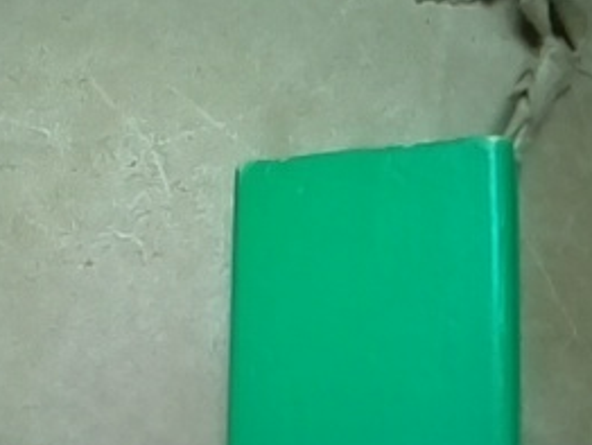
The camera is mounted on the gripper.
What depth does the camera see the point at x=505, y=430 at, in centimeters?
7.4 centimetres.
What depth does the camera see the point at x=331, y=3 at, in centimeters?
10.6 centimetres.
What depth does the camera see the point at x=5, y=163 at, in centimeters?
9.5 centimetres.
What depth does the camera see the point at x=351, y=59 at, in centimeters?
10.4 centimetres.
